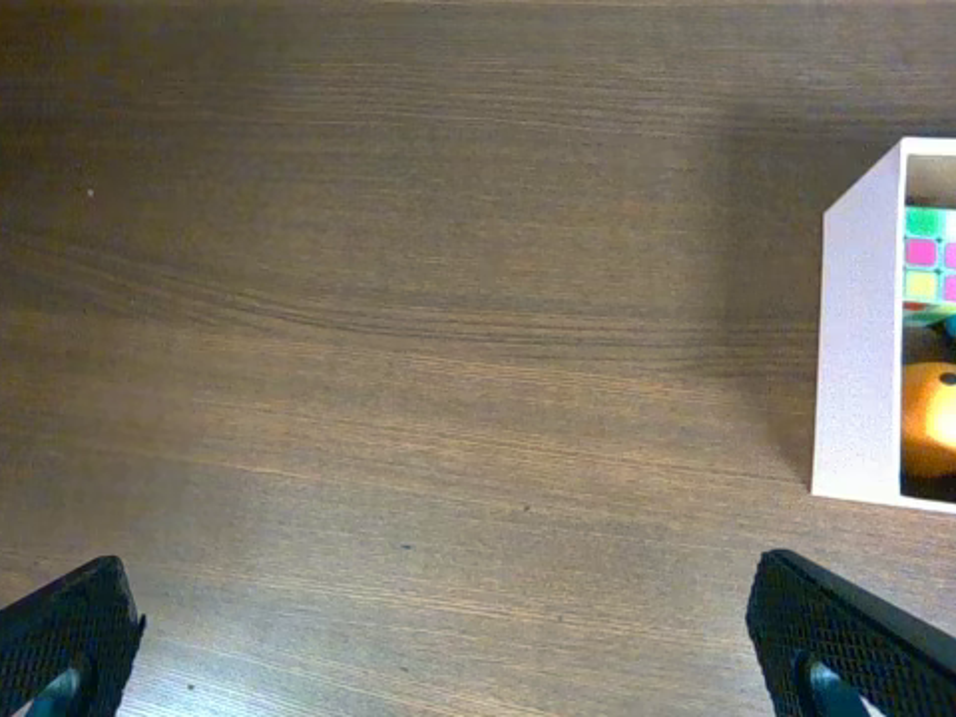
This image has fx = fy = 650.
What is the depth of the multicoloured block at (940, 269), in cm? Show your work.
True size ≈ 6.3 cm
Edge pixels: (940, 210), (940, 321)
Size in pixels = 321 - 210 = 111 px
Distance = focal length × true size / size in pixels = 650 × 6.3 / 111 = 36.9 cm
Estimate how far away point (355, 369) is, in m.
0.47
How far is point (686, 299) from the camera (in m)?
0.44
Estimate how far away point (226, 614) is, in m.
0.45
